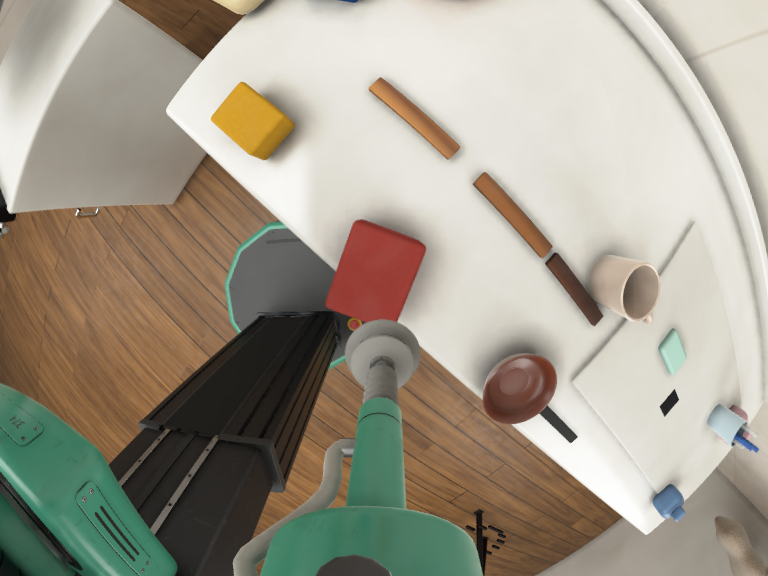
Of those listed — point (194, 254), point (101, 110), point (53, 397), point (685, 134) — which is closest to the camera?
point (685, 134)

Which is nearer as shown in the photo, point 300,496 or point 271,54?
point 271,54

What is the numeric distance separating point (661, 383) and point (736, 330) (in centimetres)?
30.3

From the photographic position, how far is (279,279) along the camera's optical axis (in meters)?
1.031

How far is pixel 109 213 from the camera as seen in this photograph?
4.001 ft

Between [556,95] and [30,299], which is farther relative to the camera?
[30,299]

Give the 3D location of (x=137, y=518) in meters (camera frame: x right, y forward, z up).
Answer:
(-0.212, 0.164, -0.199)

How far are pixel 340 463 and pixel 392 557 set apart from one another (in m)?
0.059

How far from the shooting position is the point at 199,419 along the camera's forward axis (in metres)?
0.460

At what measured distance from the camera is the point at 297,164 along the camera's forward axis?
0.357m

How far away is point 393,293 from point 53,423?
0.350 metres

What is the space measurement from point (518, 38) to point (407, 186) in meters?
0.270

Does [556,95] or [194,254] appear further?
[194,254]

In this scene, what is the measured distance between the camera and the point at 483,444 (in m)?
1.468

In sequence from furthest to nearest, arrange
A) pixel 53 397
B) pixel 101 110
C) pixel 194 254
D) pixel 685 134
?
1. pixel 53 397
2. pixel 194 254
3. pixel 101 110
4. pixel 685 134

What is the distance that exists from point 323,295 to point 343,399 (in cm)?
61.6

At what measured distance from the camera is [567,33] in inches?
11.84

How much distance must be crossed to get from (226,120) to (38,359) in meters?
3.044

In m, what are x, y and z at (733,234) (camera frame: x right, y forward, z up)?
(0.702, 0.354, 0.107)

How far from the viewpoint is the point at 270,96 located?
0.336 m

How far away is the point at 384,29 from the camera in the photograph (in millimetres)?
313

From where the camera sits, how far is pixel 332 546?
1.74 inches

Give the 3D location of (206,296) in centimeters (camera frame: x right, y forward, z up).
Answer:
(-81.5, 131.0, -3.9)
